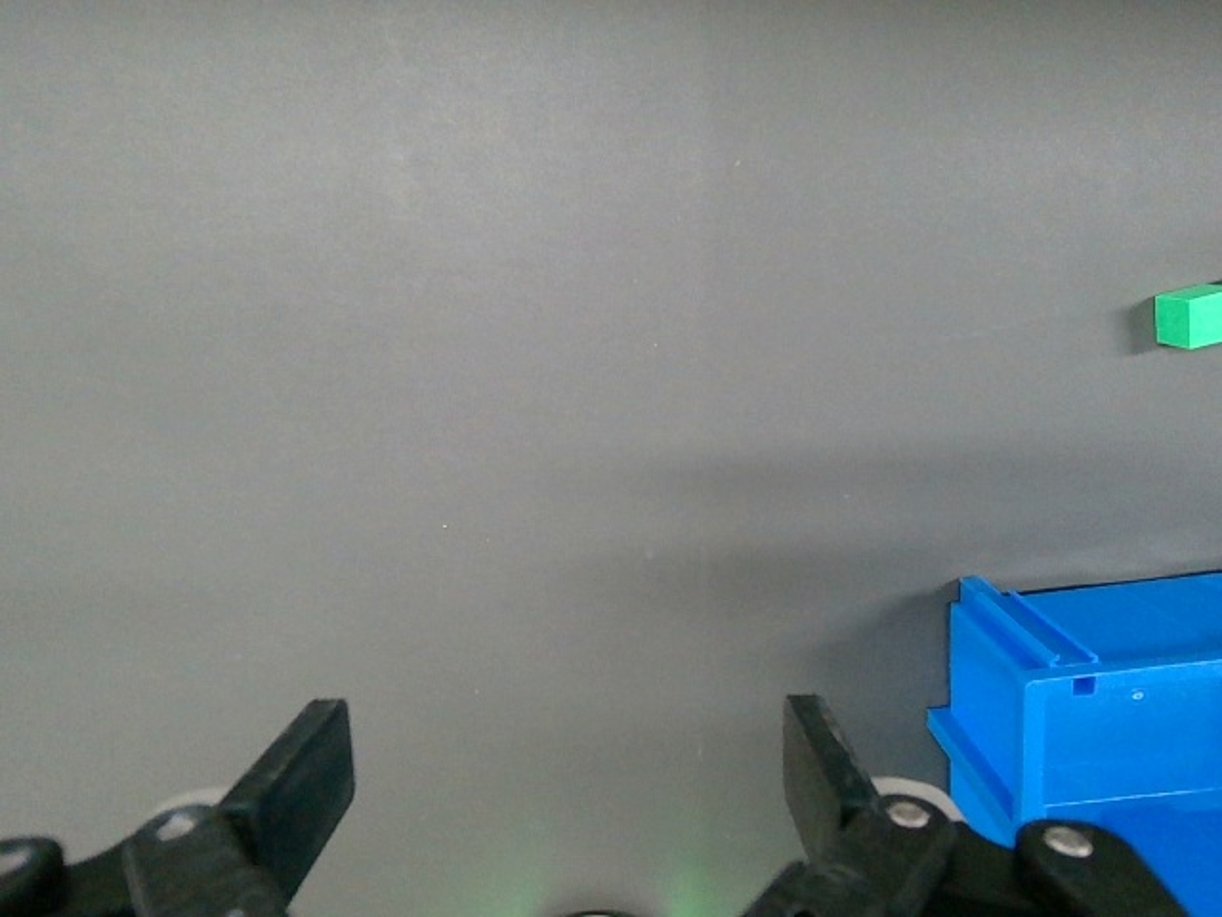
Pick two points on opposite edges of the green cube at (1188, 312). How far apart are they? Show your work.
True span ≈ 4.2 cm
Edge pixels: (1188, 287), (1188, 348)
Span in the image = 348 − 287 = 61 px
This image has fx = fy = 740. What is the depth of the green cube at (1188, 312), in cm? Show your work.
Depth = focal length × true span ÷ span in the image = 740 × 4.2 ÷ 61 = 51.0 cm
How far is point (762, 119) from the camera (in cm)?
49.7
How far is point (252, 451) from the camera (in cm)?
55.5
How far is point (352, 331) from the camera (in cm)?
53.2
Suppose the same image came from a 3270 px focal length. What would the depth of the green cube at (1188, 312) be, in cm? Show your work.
Depth = focal length × true span ÷ span in the image = 3270 × 4.2 ÷ 61 = 225.1 cm
